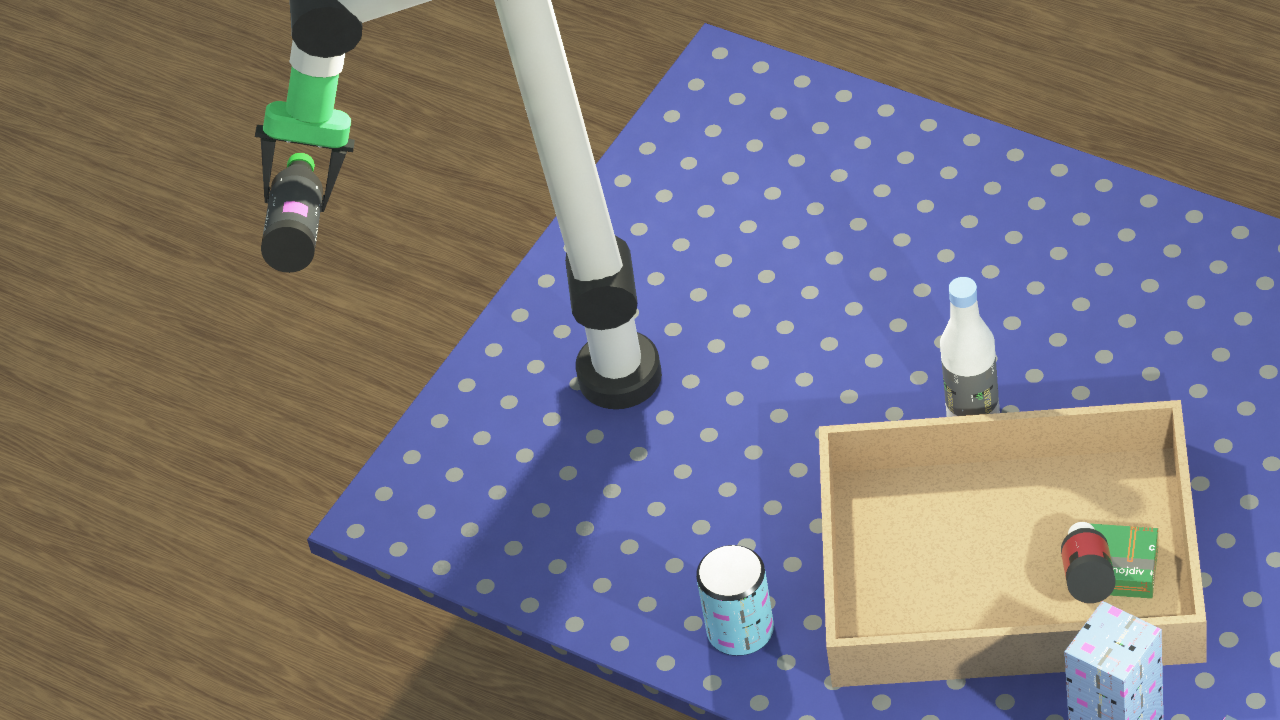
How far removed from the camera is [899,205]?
441.7 centimetres

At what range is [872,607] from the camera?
159.18 inches

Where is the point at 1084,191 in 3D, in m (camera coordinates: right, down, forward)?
(0.527, -0.200, 4.395)

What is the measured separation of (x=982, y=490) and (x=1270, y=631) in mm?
366

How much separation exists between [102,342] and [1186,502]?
194.5cm

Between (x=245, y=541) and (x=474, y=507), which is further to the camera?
(x=245, y=541)

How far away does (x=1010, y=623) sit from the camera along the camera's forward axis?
13.147 ft

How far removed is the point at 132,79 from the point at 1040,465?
6.770ft

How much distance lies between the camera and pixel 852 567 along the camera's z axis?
4081mm

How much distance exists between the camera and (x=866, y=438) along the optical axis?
4121 mm

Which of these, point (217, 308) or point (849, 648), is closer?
point (849, 648)

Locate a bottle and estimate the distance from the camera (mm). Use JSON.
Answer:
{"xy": [968, 356], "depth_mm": 4067}

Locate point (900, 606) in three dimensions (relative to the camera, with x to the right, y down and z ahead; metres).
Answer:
(0.284, 0.269, 4.039)

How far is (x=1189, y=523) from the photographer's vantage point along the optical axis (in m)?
3.974

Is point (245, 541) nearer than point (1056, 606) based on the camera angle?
No

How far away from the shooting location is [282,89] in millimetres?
5649

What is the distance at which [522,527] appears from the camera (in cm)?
417.6

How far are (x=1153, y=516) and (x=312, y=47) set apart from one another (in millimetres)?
1055
